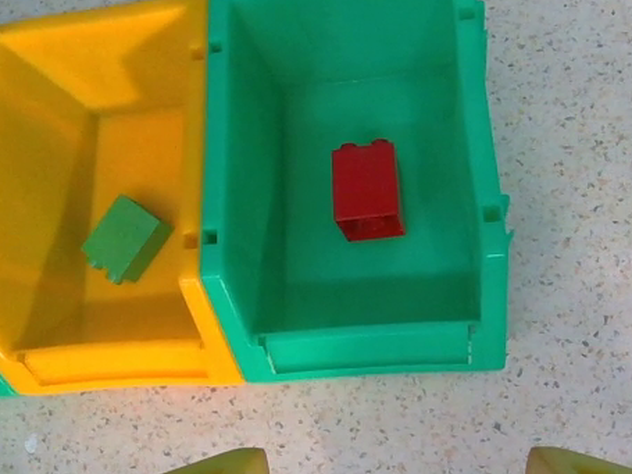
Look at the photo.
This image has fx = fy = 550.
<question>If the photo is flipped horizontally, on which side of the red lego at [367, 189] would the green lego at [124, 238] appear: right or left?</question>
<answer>right</answer>
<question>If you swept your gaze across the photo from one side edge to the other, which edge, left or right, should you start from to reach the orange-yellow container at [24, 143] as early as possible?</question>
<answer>left</answer>
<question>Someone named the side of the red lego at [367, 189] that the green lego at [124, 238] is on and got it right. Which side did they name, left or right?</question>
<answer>left</answer>
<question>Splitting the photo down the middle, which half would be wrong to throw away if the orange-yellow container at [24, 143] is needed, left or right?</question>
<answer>left</answer>
